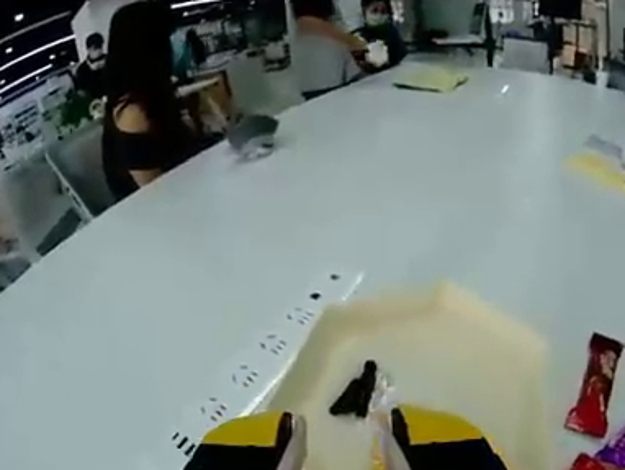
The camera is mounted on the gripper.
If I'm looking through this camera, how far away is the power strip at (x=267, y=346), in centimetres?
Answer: 31.3 centimetres.
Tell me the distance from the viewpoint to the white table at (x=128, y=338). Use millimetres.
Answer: Roughly 350 millimetres.
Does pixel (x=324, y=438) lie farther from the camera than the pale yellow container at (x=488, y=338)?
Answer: No.
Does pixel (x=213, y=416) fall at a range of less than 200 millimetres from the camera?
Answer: No.
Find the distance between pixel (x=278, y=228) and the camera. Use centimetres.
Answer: Roughly 48.0 centimetres from the viewpoint.
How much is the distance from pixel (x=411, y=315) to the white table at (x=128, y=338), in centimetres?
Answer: Roughly 31.2 centimetres in a straight line.
